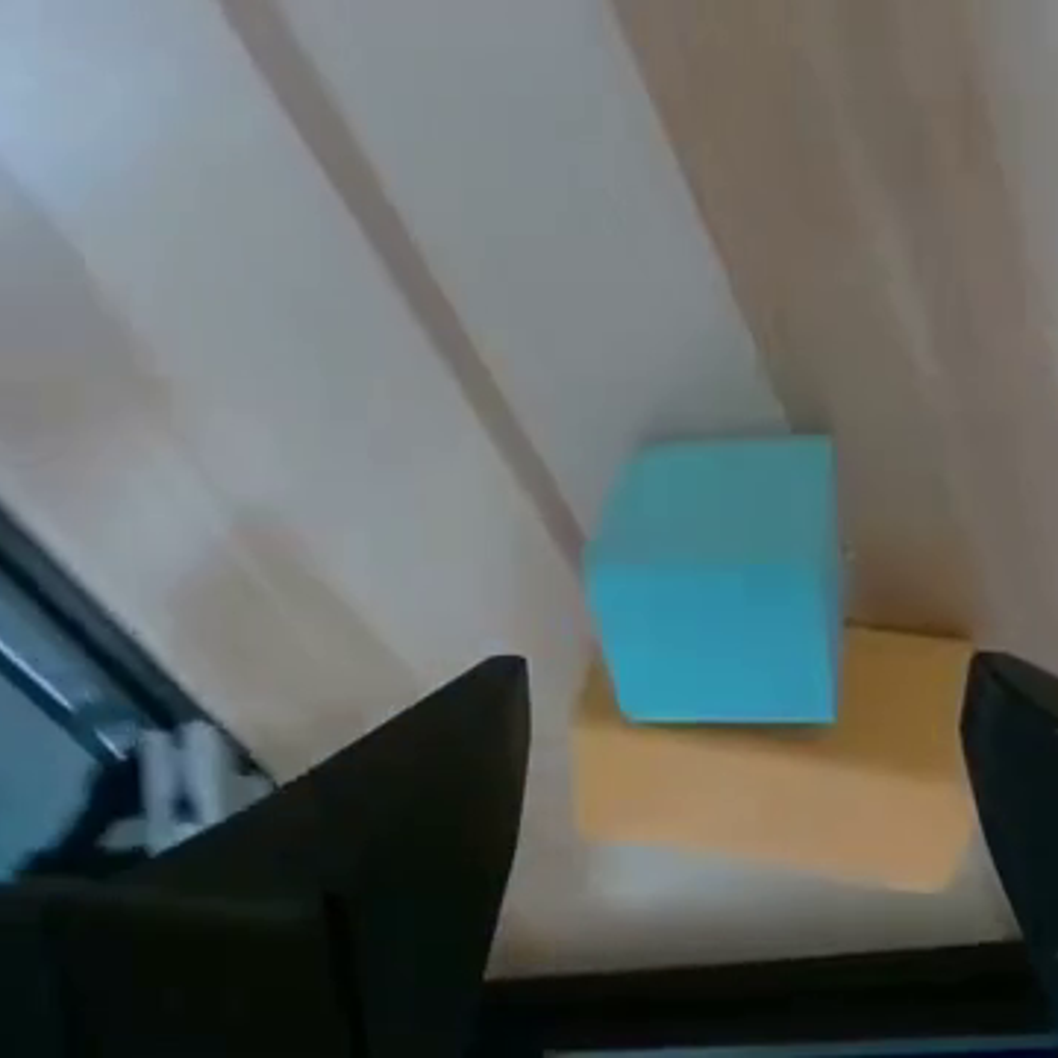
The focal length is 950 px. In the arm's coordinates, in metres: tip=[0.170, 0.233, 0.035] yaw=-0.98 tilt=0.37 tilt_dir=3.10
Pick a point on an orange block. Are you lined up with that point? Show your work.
Orange block: at (783, 780)
Where the gripper would land: (769, 634)
Error right in the image: about 0.004 m
Error up in the image: about -0.029 m
Image right, in the arm's axes = (cos(yaw), sin(yaw)) = (cos(-0.98), sin(-0.98)) = (0.557, -0.830)
Image up, in the arm's axes = (-sin(yaw), cos(yaw)) = (0.830, 0.557)
Move = error right * image right + error up * image up = 0.004 * (0.557, -0.830) + (-0.029) * (0.830, 0.557) = (-0.022, -0.019) m
New position = tip + move = (0.170, 0.233) + (-0.022, -0.019) = (0.148, 0.214) m
Distance to move = sqrt((-0.022)^2 + (-0.019)^2) = 0.029 m
Lined up (within 0.02 m)? 0.029 >= 0.02, so no
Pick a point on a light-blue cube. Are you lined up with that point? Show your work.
Light-blue cube: at (718, 577)
Where the gripper would land: (769, 634)
Error right in the image: about -0.007 m
Error up in the image: about 0.007 m
Image right, in the arm's axes = (cos(yaw), sin(yaw)) = (cos(-0.98), sin(-0.98)) = (0.557, -0.830)
Image up, in the arm's axes = (-sin(yaw), cos(yaw)) = (0.830, 0.557)
Move = error right * image right + error up * image up = -0.007 * (0.557, -0.830) + 0.007 * (0.830, 0.557) = (0.002, 0.010) m
New position = tip + move = (0.170, 0.233) + (0.002, 0.010) = (0.172, 0.243) m
Distance to move = sqrt(0.002^2 + 0.010^2) = 0.010 m
Lined up (within 0.02 m)? 0.010 < 0.02, so yes
